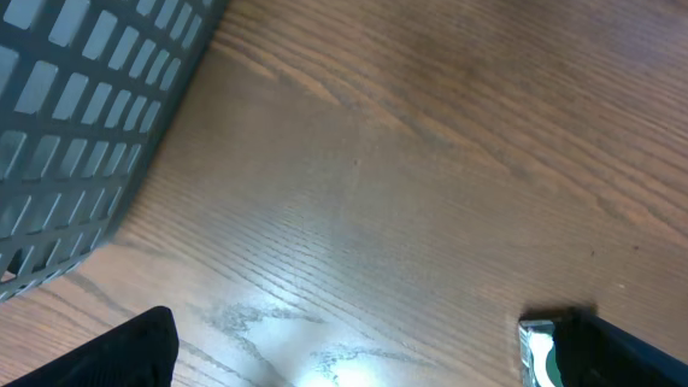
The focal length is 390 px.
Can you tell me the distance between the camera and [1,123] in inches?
7.17

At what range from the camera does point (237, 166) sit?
356mm

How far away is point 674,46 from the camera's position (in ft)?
1.068

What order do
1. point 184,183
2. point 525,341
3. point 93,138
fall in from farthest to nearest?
point 184,183 → point 525,341 → point 93,138

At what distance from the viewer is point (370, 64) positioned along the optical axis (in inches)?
13.61

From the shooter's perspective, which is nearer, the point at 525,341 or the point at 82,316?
the point at 525,341

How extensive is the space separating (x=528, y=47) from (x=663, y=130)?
139 millimetres

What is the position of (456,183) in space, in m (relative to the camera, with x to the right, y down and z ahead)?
(0.099, -0.009, 0.342)

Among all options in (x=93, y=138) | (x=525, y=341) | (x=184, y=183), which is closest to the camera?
(x=93, y=138)

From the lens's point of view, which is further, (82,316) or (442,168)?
(82,316)

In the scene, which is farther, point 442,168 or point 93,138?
point 442,168

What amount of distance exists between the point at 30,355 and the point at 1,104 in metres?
0.308

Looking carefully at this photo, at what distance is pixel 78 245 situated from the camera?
0.305 m

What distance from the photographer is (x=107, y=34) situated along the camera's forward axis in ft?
0.709

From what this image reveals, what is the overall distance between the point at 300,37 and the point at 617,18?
280 mm

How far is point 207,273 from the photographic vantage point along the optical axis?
36.1cm

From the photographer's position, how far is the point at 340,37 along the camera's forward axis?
347 millimetres

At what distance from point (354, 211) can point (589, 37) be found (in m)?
0.257

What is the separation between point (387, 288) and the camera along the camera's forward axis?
1.145ft

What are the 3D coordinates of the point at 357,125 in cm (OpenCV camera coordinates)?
(1.2, -6.0, 34.8)

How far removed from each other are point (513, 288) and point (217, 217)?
273 mm

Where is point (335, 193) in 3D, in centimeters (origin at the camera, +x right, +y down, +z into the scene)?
(-0.7, 0.0, 35.0)

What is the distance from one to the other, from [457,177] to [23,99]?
0.968 feet
